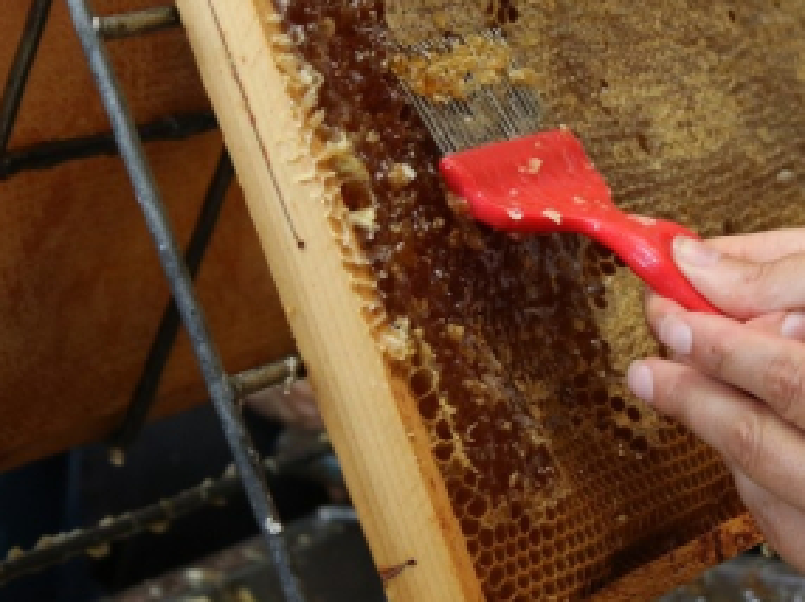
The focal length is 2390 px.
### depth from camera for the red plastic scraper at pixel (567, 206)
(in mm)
approx. 590 mm

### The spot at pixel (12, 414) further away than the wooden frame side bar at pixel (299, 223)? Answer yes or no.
yes

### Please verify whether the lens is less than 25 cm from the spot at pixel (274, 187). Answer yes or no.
no

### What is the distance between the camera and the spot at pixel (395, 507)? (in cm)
approx. 56.8 cm

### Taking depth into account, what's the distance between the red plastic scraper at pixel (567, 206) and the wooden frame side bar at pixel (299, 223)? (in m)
approx. 0.067 m

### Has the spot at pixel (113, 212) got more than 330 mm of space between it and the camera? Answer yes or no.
yes

